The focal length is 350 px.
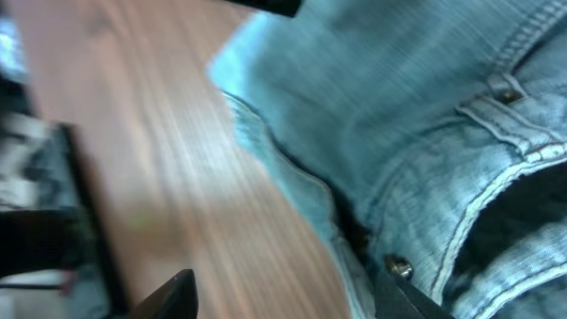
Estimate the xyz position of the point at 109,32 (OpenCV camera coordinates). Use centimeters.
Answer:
(-20.8, -15.2, 42.0)

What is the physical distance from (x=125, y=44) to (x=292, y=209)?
0.938 feet

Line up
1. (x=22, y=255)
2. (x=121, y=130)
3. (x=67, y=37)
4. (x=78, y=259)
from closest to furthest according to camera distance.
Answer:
(x=22, y=255) < (x=78, y=259) < (x=121, y=130) < (x=67, y=37)

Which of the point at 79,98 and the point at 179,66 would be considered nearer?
the point at 179,66

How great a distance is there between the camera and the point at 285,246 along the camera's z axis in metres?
0.274

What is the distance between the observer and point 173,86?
355 millimetres

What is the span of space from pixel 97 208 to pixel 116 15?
0.228m

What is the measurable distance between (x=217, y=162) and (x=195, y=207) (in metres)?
0.047

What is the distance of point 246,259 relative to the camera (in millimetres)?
291

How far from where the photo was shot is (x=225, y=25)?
328 millimetres

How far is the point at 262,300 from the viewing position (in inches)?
11.01

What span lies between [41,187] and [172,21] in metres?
0.251

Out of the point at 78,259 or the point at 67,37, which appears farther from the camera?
the point at 67,37

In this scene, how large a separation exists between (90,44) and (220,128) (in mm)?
249

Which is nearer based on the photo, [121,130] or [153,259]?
[153,259]

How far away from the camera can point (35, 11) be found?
518 millimetres

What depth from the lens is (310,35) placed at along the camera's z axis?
23.4 cm

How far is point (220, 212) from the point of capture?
0.309 m

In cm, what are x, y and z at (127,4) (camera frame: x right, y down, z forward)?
(-18.1, -18.0, 40.7)

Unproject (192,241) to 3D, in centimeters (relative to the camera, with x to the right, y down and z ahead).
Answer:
(-8.4, 7.6, 32.2)

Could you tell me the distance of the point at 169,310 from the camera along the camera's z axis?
72 mm

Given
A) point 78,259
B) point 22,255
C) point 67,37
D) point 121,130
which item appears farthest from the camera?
point 67,37

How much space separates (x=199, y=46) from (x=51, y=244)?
24.0 centimetres
